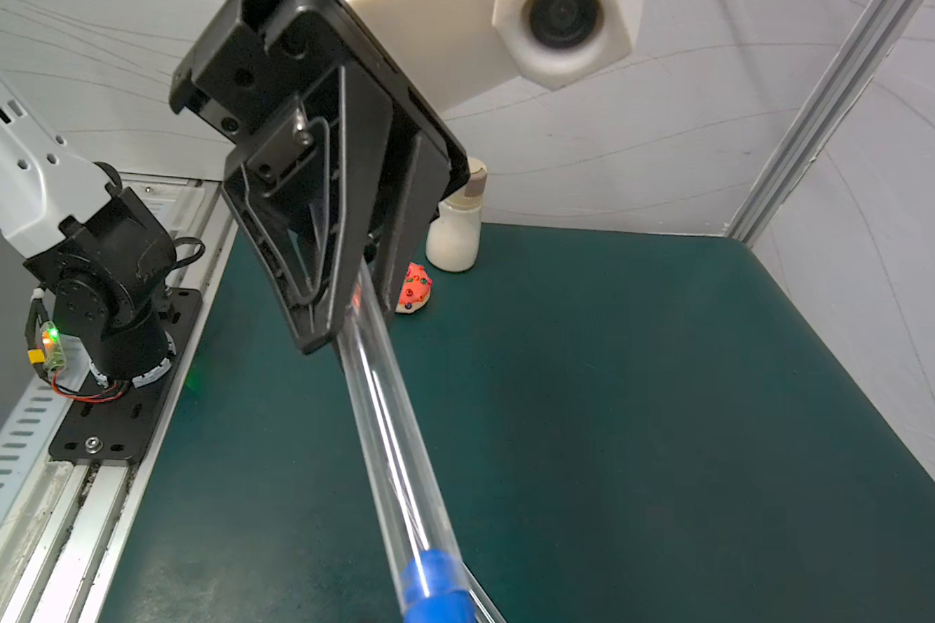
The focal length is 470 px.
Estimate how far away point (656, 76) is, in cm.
56.9
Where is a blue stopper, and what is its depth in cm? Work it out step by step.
Location: (440, 617)
Opposite edges: (404, 622), (468, 597)
Apparent size = sqrt((468 - 404)^2 + (622 - 597)^2) = 69 px
Real size ≈ 1.6 cm
Depth = focal length * real size / apparent size = 470 * 1.6 / 69 = 10.9 cm
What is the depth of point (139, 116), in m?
0.63
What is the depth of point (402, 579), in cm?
11.6
